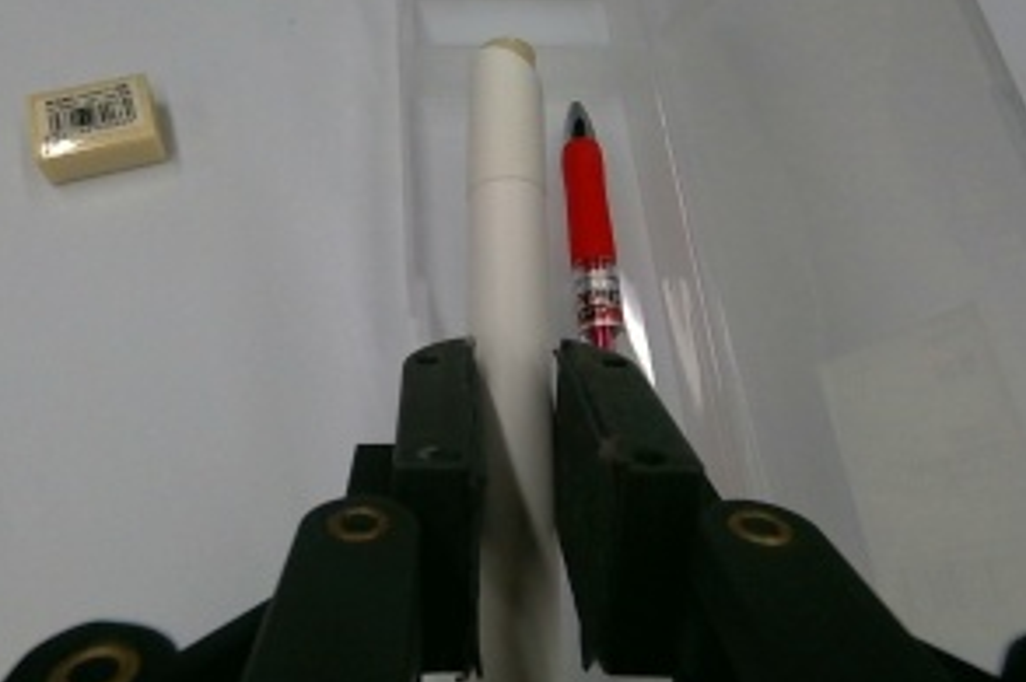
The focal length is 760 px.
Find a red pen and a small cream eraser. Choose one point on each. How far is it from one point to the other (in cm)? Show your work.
Red pen: pixel (590, 225), depth ≈ 20.1 cm
Small cream eraser: pixel (96, 124), depth ≈ 20.4 cm
Gap across the image ≈ 13.5 cm
Depth gap = 20.4 - 20.1 = 0.3 cm
Distance = √(gap across the image² + depth gap²) = √(13.5² + 0.3²) = 13.5 cm
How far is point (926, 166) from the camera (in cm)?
15.8
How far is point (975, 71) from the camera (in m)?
0.148
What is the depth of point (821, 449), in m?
0.170
